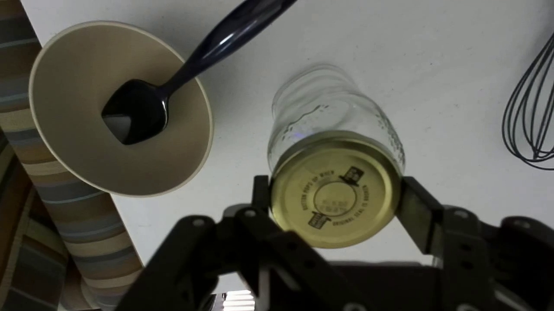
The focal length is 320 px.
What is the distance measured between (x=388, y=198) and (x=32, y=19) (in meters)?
0.345

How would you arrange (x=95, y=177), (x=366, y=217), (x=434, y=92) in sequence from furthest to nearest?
(x=434, y=92) > (x=95, y=177) > (x=366, y=217)

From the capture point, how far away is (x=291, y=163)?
147 mm

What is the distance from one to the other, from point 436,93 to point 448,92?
10mm

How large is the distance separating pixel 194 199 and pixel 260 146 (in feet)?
0.338

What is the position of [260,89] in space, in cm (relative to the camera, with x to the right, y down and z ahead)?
(-1.7, -6.6, 31.1)

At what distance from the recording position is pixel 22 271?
423 millimetres

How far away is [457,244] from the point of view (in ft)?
0.316

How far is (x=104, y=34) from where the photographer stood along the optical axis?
0.793ft

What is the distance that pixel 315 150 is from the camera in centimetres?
14.4

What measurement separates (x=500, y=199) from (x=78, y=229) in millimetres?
544

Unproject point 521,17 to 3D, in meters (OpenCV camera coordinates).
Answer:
(0.213, -0.122, 0.278)

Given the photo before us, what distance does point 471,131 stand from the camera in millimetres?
324

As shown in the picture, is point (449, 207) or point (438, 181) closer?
point (449, 207)

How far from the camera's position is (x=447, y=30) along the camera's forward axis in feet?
0.930

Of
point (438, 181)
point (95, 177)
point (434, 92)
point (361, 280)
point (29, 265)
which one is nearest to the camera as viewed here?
point (361, 280)

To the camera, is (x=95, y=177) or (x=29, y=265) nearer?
(x=95, y=177)

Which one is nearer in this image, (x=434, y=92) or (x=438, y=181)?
(x=434, y=92)

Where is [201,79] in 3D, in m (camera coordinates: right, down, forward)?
(-0.073, -0.076, 0.308)

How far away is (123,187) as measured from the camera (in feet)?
0.947

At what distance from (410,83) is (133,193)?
0.910 ft

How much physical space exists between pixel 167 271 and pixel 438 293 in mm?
73

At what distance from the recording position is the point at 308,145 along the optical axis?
0.478 feet
